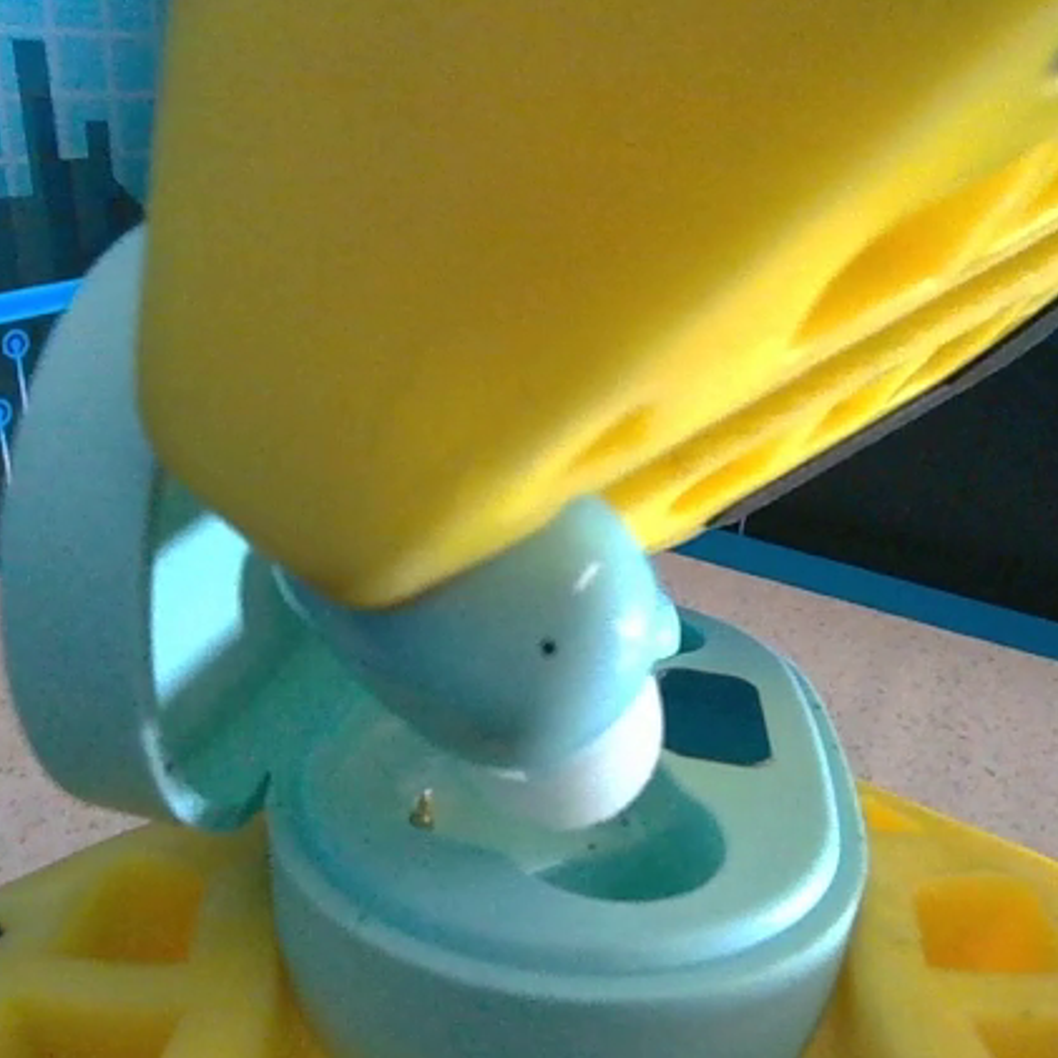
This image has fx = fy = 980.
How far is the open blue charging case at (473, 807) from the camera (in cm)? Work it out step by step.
True size: about 5.1 cm
Edge pixels: (8, 505), (813, 1028)
Size in the image = sqrt((813 - 8)^2 + (1028 - 505)^2) = 960 px
Distance from the camera = focal length * true size / size in the image = 980 * 5.1 / 960 = 5.2 cm
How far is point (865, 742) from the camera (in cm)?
48.2
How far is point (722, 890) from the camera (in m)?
0.053
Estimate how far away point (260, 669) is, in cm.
6.6
